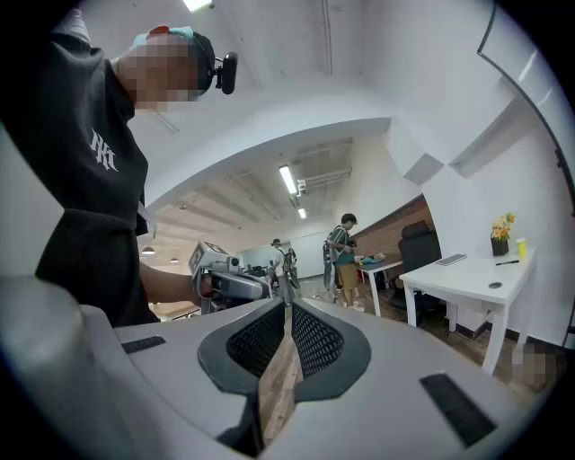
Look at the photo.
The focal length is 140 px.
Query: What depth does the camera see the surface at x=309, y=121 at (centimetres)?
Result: around 101.5 cm
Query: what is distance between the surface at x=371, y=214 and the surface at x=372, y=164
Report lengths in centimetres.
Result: around 97.7 cm
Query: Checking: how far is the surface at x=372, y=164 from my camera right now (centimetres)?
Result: around 191.9 cm
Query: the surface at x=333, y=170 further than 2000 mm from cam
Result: yes
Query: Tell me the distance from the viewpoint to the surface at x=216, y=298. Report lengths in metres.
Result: around 0.224 m
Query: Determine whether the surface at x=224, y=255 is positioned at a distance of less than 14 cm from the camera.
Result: no
